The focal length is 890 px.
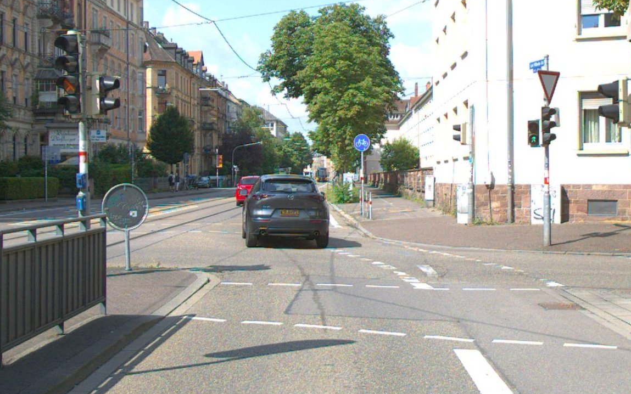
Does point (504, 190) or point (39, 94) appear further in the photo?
point (39, 94)

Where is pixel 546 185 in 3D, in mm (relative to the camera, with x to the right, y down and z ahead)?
(5154, -231, 19482)

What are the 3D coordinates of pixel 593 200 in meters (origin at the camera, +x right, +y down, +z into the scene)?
(7.56, 0.08, 23.73)

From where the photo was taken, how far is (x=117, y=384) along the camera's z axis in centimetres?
666

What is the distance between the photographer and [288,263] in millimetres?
15428

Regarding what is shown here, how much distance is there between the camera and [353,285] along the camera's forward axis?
12.7m

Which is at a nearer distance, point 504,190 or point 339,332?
point 339,332

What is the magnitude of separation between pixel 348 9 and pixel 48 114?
2286cm

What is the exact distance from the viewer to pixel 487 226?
24.0 m

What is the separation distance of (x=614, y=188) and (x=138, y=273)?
14.6 m

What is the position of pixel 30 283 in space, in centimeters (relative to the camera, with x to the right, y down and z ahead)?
(-225, 65, 719)

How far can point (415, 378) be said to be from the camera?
277 inches

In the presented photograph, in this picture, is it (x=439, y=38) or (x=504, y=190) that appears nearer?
(x=504, y=190)

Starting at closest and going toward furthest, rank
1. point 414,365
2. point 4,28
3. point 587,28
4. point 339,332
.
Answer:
point 414,365, point 339,332, point 587,28, point 4,28

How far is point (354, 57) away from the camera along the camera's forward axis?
53318 millimetres

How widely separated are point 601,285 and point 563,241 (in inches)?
296

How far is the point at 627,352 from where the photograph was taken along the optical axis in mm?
8036

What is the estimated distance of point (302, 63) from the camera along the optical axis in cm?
6210

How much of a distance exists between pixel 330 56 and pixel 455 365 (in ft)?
152

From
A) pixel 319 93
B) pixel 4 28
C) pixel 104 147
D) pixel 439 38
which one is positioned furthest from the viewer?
pixel 104 147

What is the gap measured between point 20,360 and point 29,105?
60799 mm

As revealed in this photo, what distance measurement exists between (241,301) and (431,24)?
27.3 m

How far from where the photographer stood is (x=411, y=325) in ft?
31.3
